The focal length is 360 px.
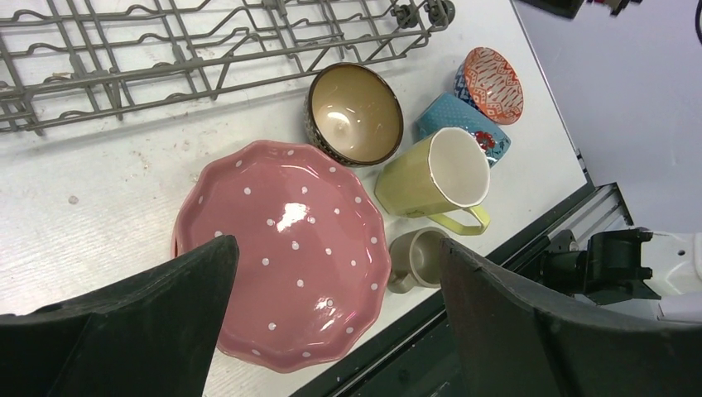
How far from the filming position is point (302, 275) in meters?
0.32

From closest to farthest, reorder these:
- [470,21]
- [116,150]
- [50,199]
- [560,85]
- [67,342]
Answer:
[67,342], [50,199], [116,150], [470,21], [560,85]

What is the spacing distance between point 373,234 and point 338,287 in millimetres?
64

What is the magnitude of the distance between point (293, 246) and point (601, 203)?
2.130 ft

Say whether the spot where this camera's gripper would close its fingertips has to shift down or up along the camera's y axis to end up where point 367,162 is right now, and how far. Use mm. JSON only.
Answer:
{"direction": "up", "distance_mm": 58}

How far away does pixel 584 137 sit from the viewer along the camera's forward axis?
71.5cm

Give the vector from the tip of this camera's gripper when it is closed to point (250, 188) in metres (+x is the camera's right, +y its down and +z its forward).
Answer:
(-0.081, -0.030, 0.162)

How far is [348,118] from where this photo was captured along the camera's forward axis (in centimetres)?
42.4

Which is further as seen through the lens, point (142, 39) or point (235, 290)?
point (142, 39)

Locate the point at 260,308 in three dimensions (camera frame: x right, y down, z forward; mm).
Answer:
(-73, 87, 295)

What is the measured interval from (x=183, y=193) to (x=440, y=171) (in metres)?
0.26

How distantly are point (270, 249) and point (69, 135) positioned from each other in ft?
0.63

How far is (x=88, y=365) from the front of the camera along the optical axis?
65 mm

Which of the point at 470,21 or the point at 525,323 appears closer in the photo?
the point at 525,323

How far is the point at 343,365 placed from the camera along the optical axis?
0.38m

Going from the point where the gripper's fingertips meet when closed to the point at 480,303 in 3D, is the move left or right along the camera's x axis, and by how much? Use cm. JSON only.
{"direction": "right", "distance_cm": 4.2}

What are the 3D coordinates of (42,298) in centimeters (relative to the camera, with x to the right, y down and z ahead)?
(-23.3, 7.2, 26.9)

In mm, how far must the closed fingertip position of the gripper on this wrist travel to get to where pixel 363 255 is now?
205

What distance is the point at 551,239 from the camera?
582mm

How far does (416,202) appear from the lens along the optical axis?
0.37 meters

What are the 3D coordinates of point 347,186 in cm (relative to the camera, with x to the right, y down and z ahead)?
(-0.2, -1.6, 35.6)

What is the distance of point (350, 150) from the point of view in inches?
16.25

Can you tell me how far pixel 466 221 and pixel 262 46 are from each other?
33.9 centimetres

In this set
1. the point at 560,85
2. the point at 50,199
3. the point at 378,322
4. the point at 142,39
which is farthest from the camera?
the point at 560,85

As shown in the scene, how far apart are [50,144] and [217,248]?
0.26 meters

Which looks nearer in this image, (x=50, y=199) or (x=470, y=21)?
(x=50, y=199)

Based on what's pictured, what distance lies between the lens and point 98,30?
1.040ft
